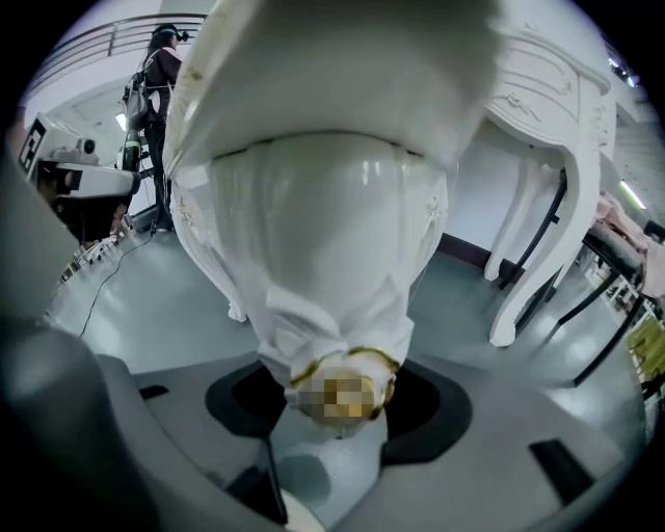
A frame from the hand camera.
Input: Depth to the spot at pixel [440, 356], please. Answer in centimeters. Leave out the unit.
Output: 39.9
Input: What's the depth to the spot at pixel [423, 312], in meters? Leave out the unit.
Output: 0.519
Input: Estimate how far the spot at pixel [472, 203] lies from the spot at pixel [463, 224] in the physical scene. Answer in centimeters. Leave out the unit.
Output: 10.9
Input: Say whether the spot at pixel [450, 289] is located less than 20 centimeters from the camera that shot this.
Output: no
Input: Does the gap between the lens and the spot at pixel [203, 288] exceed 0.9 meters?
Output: no
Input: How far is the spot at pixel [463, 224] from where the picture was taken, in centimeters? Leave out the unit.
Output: 59.7
